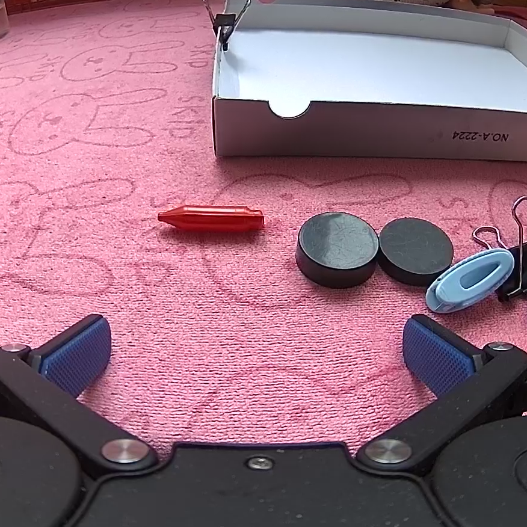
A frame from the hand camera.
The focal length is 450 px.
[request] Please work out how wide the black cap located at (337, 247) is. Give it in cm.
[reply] 3.2
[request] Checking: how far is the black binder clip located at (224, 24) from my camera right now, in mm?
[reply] 308
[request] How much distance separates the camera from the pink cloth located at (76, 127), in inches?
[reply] 10.7
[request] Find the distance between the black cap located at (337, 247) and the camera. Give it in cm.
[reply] 17.7
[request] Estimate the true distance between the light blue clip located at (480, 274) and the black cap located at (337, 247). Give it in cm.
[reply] 5.9
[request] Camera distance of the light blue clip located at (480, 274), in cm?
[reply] 16.2
